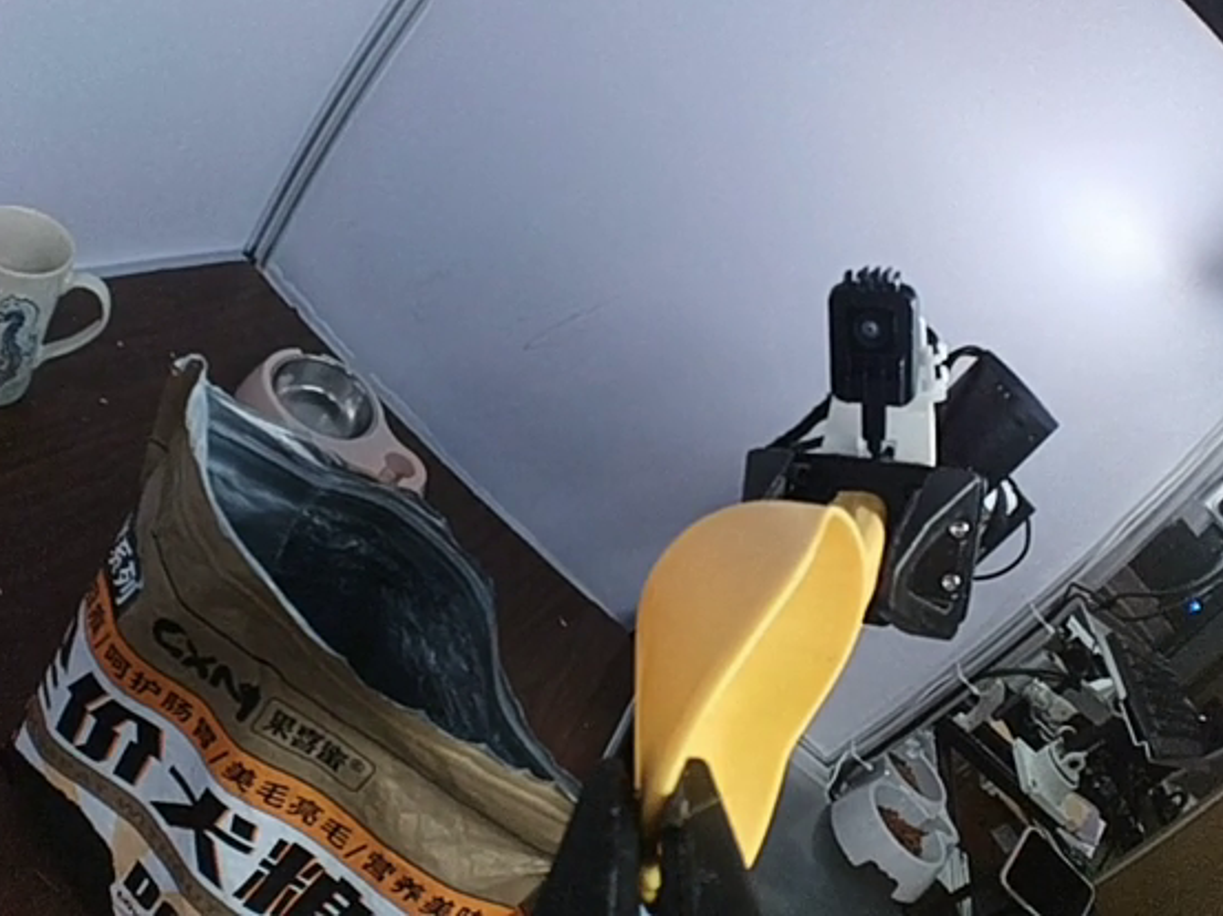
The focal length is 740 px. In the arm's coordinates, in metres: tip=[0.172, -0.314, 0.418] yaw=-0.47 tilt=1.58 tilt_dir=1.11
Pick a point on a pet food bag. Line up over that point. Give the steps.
Pet food bag: at (275, 726)
Spot straight below the gripper: (648, 792)
Offset right in the picture: about -0.040 m
Offset up in the picture: about 0.072 m
Picture right, in the arm's axes = (cos(yaw), sin(yaw)) = (cos(-0.47), sin(-0.47)) = (0.892, -0.453)
Picture up, in the arm's axes = (-sin(yaw), cos(yaw)) = (0.453, 0.892)
Move = offset right * picture right + offset up * picture up = -0.040 * (0.892, -0.453) + 0.072 * (0.453, 0.892) = (-0.003, 0.082) m
New position = tip + move = (0.172, -0.314) + (-0.003, 0.082) = (0.169, -0.232) m
Length of the move = sqrt((-0.003)^2 + 0.082^2) = 0.082 m
Already lined up (within 0.02 m)? 0.082 >= 0.02, so no
